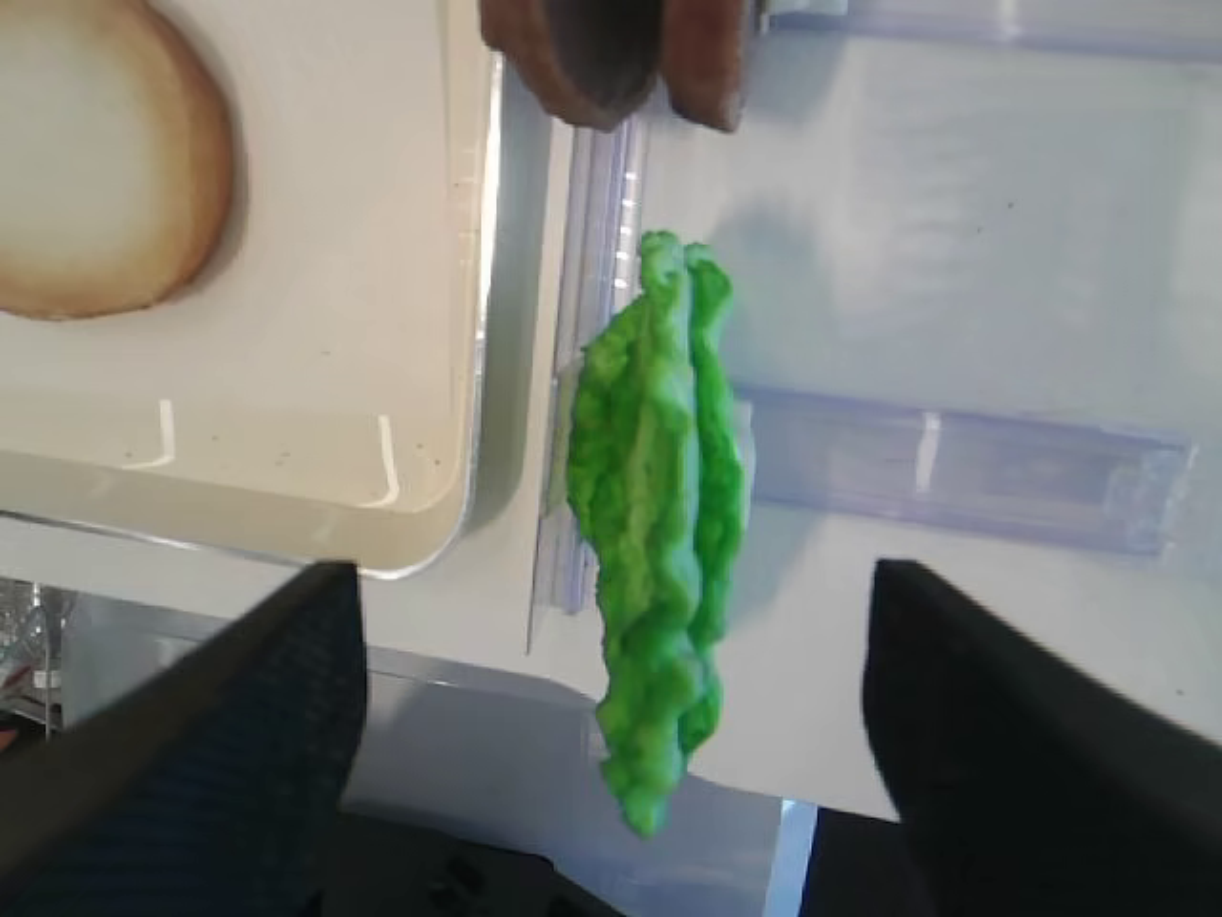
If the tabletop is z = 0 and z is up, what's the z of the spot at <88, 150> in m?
0.020

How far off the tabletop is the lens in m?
0.259

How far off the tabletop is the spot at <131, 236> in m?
0.021

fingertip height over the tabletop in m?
0.148

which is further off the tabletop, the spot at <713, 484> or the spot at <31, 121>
spot at <713, 484>

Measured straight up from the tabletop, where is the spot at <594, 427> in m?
0.021

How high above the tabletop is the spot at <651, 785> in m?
0.122

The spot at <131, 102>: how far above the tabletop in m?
0.019

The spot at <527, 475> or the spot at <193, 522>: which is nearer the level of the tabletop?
spot at <527, 475>

